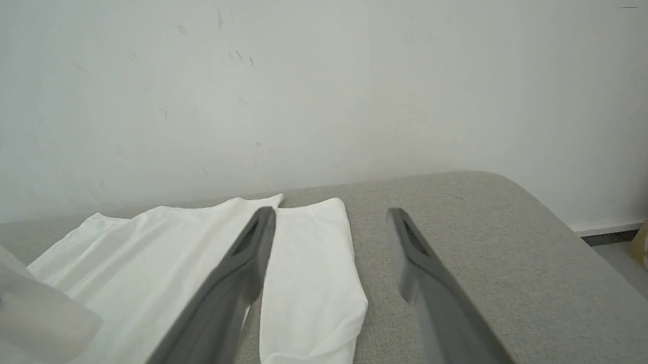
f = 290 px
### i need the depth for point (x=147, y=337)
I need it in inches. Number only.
10.8

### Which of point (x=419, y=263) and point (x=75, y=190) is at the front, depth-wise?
point (x=419, y=263)

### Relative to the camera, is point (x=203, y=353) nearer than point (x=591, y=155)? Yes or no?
yes

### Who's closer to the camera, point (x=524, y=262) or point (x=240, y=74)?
point (x=524, y=262)

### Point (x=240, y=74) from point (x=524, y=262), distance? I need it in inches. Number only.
19.4

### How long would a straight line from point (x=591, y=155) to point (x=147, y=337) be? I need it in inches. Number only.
32.9

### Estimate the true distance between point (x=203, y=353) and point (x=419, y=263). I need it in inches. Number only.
2.3

